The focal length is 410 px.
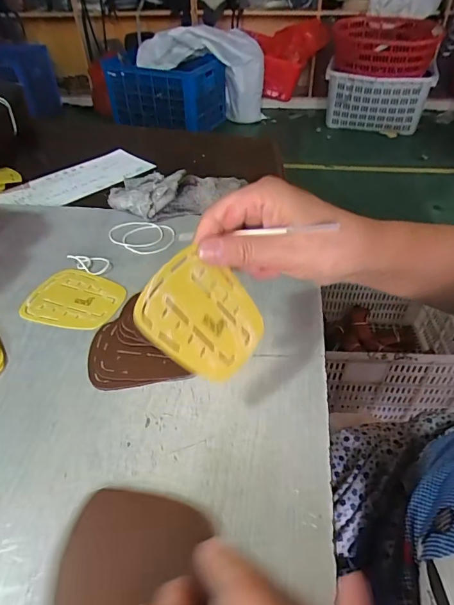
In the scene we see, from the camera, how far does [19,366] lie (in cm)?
32.4

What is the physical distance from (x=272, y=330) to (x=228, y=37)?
86.84 inches

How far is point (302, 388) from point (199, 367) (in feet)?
0.28

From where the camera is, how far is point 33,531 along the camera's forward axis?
0.24 m

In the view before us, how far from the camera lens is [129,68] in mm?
2109

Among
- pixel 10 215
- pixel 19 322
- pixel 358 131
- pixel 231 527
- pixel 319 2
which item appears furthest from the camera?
pixel 358 131

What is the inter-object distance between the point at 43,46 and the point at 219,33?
38.02 inches

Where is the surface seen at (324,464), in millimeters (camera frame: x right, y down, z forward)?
(62, 104, 261)

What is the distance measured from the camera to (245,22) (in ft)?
7.13

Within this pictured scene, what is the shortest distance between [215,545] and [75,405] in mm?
142

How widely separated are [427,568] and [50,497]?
0.24 m

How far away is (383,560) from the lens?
31.0cm

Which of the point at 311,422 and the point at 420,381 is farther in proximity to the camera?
the point at 420,381

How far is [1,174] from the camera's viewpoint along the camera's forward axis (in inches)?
21.46

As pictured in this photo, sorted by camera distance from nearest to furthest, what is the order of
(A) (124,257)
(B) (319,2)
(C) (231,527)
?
1. (C) (231,527)
2. (A) (124,257)
3. (B) (319,2)

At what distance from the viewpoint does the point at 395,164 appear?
7.378 ft

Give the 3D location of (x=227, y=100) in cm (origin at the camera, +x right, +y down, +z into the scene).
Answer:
(0.2, -123.4, 249.3)

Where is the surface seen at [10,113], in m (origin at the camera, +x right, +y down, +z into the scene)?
(-0.333, -0.292, 0.629)

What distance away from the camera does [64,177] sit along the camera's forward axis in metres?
0.57

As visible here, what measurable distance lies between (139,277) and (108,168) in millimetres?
271

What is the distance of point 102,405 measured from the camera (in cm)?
30.0

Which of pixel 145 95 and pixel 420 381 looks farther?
pixel 145 95

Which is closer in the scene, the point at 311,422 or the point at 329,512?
the point at 329,512
